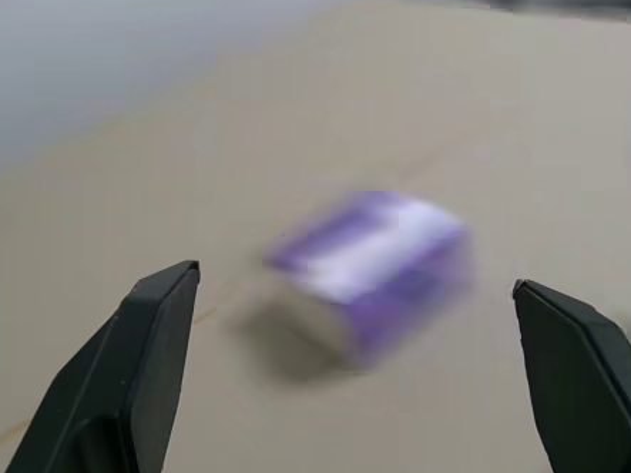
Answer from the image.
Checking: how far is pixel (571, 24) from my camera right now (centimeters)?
82.5 cm
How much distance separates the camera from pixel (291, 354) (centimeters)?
42.9 cm
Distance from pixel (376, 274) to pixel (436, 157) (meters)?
0.272 m
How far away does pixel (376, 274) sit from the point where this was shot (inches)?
15.1 in
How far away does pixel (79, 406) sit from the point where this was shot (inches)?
3.1 in
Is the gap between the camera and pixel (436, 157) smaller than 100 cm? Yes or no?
yes
